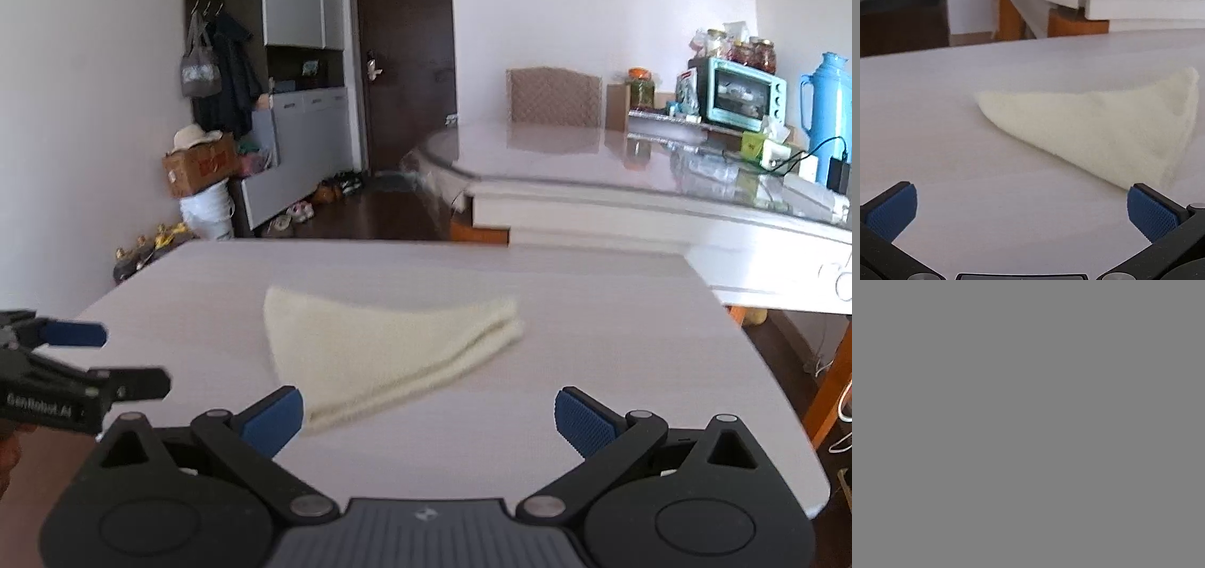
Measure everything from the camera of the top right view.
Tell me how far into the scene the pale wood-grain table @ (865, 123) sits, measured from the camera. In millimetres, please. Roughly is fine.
roughly 316 mm
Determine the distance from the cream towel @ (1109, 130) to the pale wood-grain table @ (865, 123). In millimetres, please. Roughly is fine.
roughly 244 mm
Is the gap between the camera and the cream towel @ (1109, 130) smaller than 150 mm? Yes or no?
no
